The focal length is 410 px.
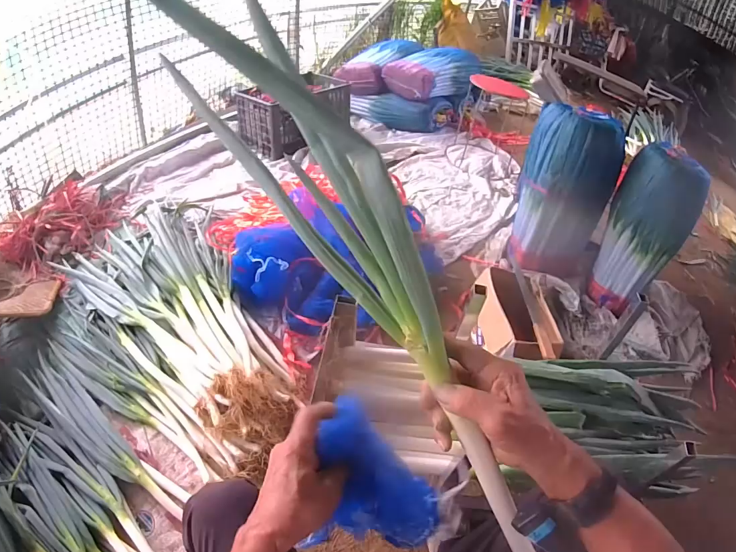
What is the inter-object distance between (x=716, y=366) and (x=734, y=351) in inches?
10.21

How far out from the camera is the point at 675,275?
168.5 centimetres

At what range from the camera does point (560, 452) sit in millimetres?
298

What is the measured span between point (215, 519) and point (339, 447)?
0.21m

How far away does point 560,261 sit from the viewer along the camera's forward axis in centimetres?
140.1

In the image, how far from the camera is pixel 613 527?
273mm

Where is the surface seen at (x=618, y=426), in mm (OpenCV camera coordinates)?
(525, 296, 698)

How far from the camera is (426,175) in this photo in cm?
188.2

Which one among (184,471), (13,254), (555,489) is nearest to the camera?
(555,489)

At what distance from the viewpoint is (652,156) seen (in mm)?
1101

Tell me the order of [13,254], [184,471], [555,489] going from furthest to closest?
1. [13,254]
2. [184,471]
3. [555,489]

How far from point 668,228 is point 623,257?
0.21 m

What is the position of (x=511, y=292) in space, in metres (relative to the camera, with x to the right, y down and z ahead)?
(0.395, 0.040, 1.092)

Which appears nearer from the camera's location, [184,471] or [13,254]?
[184,471]

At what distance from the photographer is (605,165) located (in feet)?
3.74

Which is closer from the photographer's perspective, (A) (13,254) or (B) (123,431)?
(B) (123,431)

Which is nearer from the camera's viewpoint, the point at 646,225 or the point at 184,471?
the point at 184,471

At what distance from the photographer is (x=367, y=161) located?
319 millimetres

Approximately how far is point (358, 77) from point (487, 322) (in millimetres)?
1777

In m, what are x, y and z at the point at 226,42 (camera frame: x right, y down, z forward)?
(-0.107, -0.183, 0.268)

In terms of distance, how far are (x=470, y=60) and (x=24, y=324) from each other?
264.0 cm

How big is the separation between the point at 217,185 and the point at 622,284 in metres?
1.68

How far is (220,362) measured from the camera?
0.93m
